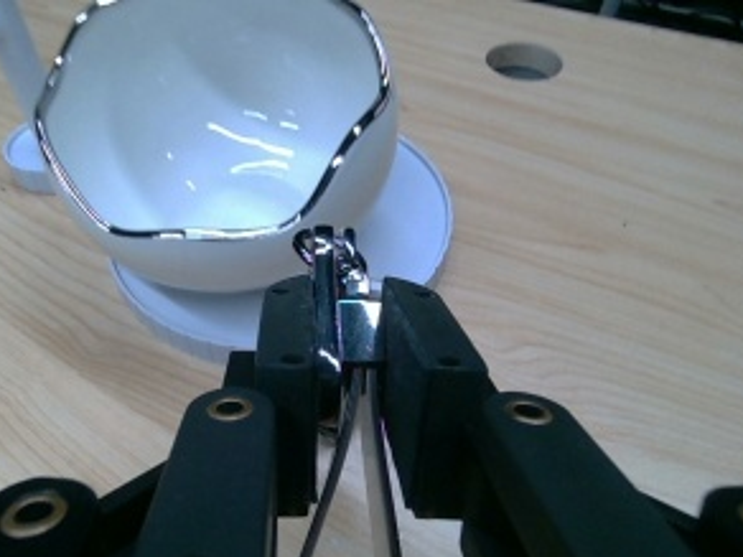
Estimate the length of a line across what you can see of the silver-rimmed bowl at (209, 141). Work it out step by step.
Real size ≈ 12.8 cm
Edge pixels: (39, 146), (395, 146)
Size in the image = 395 − 39 = 356 px
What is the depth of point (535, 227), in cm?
27.3
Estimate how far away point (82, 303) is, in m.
0.260
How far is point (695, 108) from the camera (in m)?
0.327
